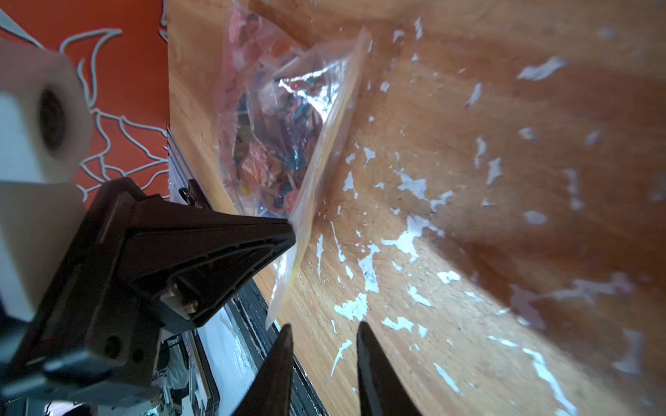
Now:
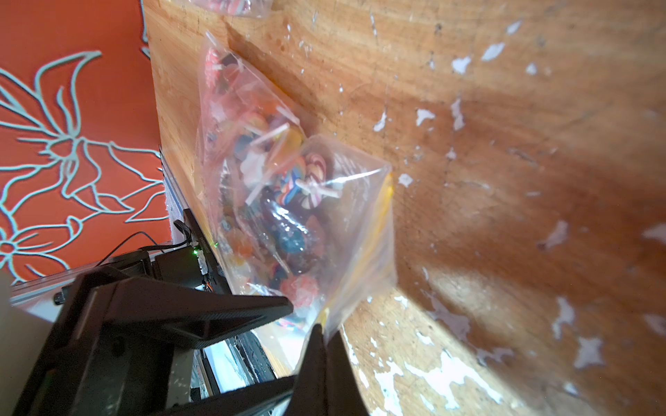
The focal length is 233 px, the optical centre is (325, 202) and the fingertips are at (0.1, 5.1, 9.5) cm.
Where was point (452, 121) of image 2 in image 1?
[415, 33]
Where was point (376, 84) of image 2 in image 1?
[365, 18]
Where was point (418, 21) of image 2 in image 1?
out of view
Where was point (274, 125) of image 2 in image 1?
[286, 60]
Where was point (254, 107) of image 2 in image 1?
[270, 50]
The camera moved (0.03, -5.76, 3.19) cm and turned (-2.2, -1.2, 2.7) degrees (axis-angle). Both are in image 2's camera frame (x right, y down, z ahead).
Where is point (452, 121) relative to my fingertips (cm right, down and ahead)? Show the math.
Match in image 1: (415, 33)
Lens distortion: small, but non-square pixels can throw off triangulation
Estimated depth ≈ 7.7 cm
Right of the camera ≈ 4.2 cm
Down from the camera ≈ -2.5 cm
From the fingertips = (right, down, depth) − fingertips = (4.2, -2.5, 7.7) − (0.1, 5.1, 9.5) = (4.1, -7.6, -1.8) cm
Would closing now pinch that exact spot? no
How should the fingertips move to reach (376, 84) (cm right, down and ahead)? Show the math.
Match in image 1: (365, 18)
Lens distortion: small, but non-square pixels can throw off triangulation
Estimated depth ≈ 9.5 cm
Right of the camera ≈ 2.1 cm
Down from the camera ≈ -4.5 cm
From the fingertips = (right, down, depth) − fingertips = (2.1, -4.5, 9.5) − (0.1, 5.1, 9.5) = (2.0, -9.6, 0.0) cm
Would closing now pinch that exact spot? no
